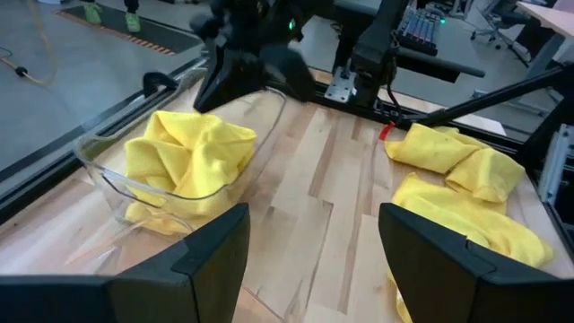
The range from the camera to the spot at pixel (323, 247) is 381 mm.
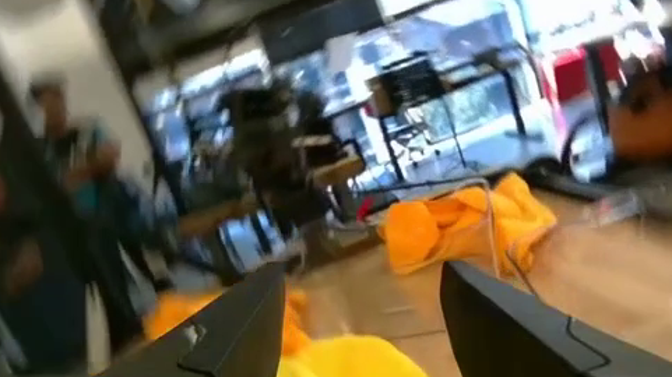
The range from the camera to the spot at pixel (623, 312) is 400 mm.
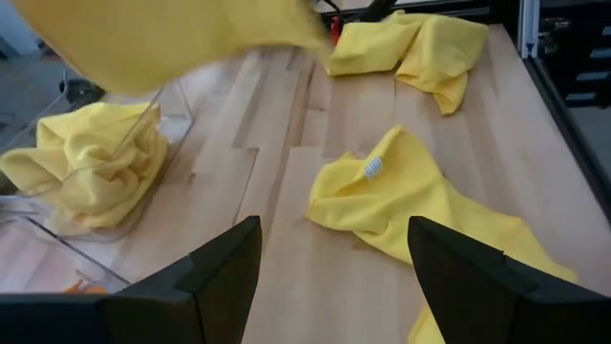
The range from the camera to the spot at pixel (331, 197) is 306 mm.
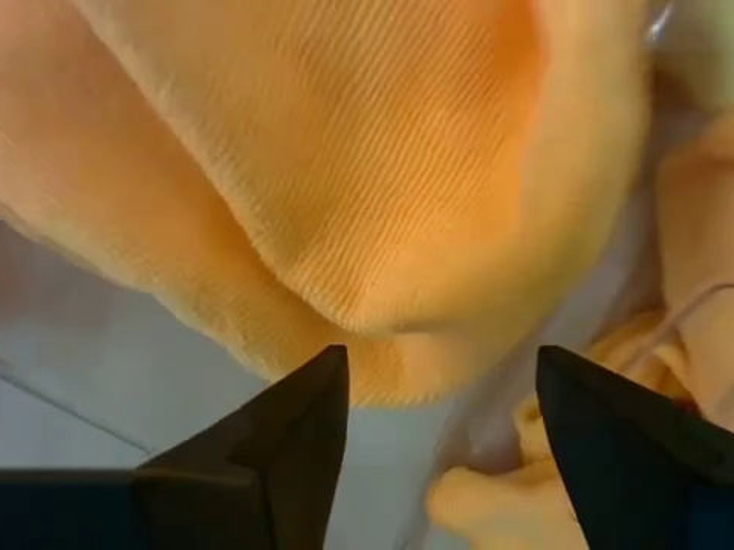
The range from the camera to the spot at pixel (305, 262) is 125 mm.
